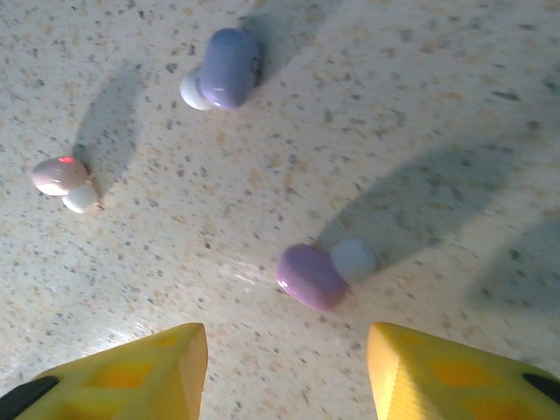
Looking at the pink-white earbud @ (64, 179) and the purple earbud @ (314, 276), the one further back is the pink-white earbud.
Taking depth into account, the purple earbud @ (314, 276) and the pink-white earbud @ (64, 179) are ten centimetres apart.
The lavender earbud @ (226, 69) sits nine centimetres from the camera.
